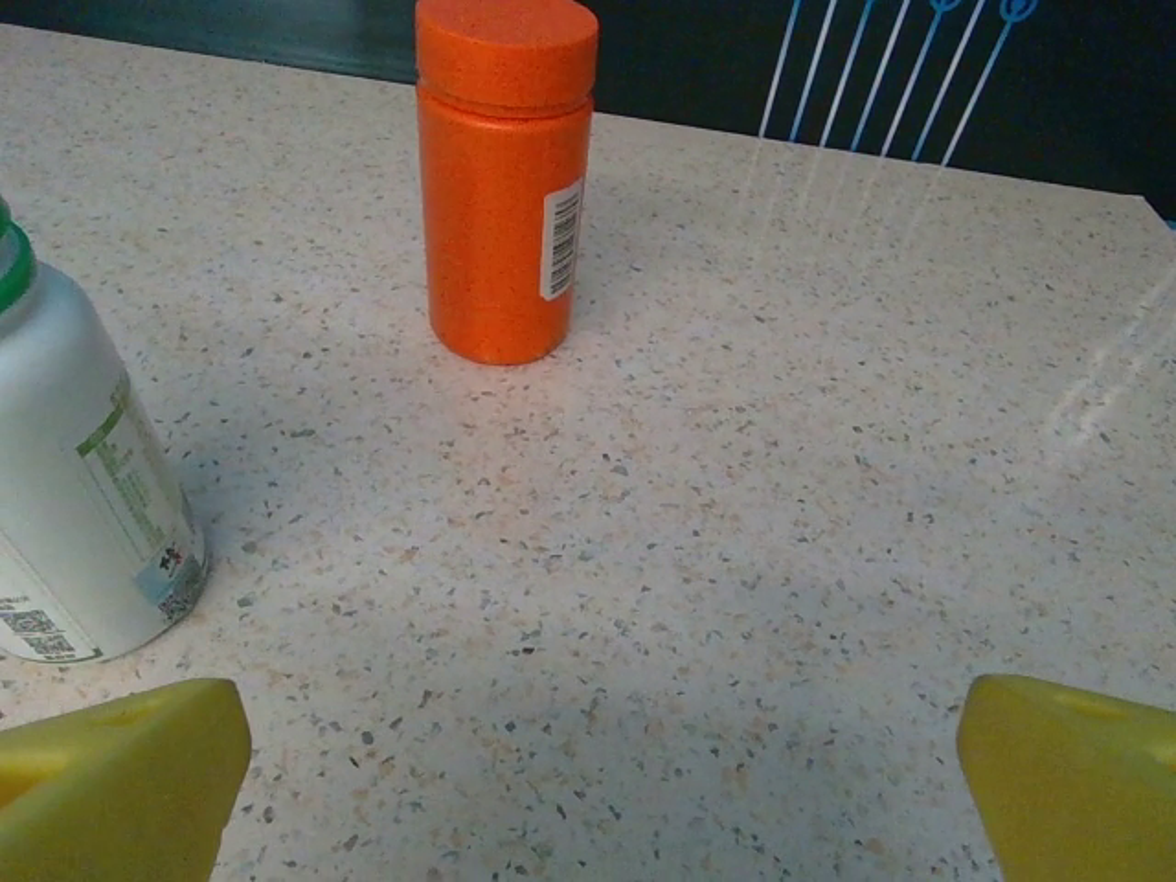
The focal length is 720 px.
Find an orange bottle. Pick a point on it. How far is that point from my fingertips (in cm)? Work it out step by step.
Where the fingertips would meet: pixel (601, 715), depth ≈ 9.3 cm
Orange bottle: pixel (506, 175), depth ≈ 20.4 cm
Ahead = object depth - fingertip depth = 20.4 - 9.3 = 11.1 cm
Right of the fingertips ≈ -2.5 cm
Down from the fingertips ≈ -11.2 cm
Total distance = sqrt(ahead^2 + right^2 + down^2) = sqrt(11.1^2 + (-2.5)^2 + (-11.2)^2) = 16.0 cm
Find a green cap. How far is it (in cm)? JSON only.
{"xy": [11, 269], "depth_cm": 11.8}
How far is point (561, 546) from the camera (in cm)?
20.9
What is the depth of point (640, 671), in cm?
18.5
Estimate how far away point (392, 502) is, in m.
0.213
